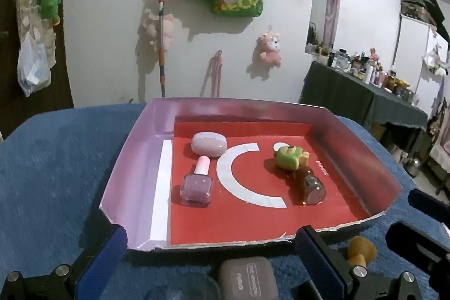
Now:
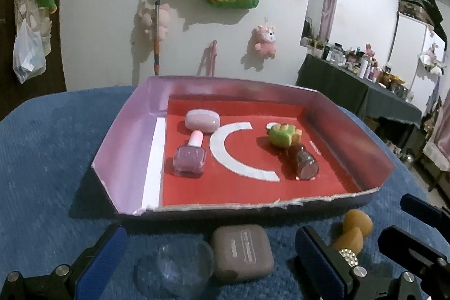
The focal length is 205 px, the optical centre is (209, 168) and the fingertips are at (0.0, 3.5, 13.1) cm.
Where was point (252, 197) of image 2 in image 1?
[258, 228]
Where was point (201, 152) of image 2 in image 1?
[207, 182]
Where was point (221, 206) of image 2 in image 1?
[227, 243]
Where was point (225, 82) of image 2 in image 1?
[231, 101]
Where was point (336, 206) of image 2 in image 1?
[342, 232]
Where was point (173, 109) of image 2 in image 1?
[179, 132]
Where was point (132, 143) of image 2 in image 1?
[138, 169]
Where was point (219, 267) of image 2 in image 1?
out of view
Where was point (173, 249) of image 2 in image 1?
[181, 281]
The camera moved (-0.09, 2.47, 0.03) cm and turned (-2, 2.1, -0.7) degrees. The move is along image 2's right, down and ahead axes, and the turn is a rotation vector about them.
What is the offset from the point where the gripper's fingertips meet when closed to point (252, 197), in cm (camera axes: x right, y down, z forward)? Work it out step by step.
Match in image 1: (258, 228)
Lens distortion: too large to triangulate
Estimated depth ~ 21.4 cm
Right of the camera = (x - centre x) * depth / focal length = (252 - 209) * 21.4 / 205 = 4.5 cm
Down from the camera = (y - centre y) * depth / focal length = (197 - 168) * 21.4 / 205 = 3.0 cm
Offset = (right, down, depth) - fingertips = (4.5, 3.0, 21.4) - (0.0, 3.5, 13.1) = (4.5, -0.5, 8.3) cm
Between the fingers? no
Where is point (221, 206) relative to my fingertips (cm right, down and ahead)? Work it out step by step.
Match in image 1: (227, 243)
Lens distortion: too large to triangulate
Estimated depth ~ 15.0 cm
Right of the camera = (x - centre x) * depth / focal length = (221 - 209) * 15.0 / 205 = 0.9 cm
Down from the camera = (y - centre y) * depth / focal length = (206 - 168) * 15.0 / 205 = 2.8 cm
Offset = (right, down, depth) - fingertips = (0.9, 2.8, 15.0) - (0.0, 3.5, 13.1) = (0.9, -0.7, 1.9) cm
Between the fingers? no
